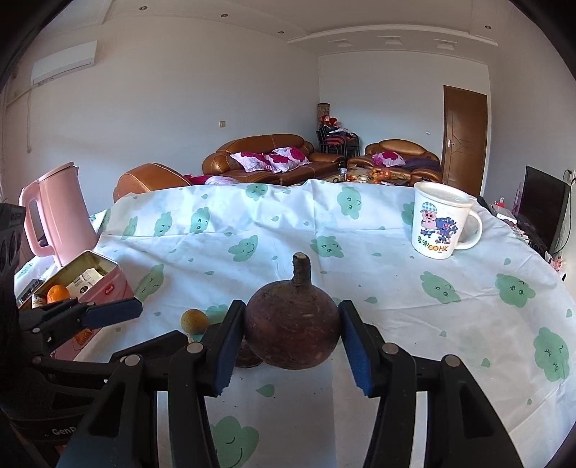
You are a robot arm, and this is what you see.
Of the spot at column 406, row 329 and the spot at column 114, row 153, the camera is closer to the spot at column 406, row 329.
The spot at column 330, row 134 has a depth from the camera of 12.3 ft.
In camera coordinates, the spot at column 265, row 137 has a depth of 9.7 ft.
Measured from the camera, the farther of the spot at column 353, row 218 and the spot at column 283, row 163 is the spot at column 283, row 163.
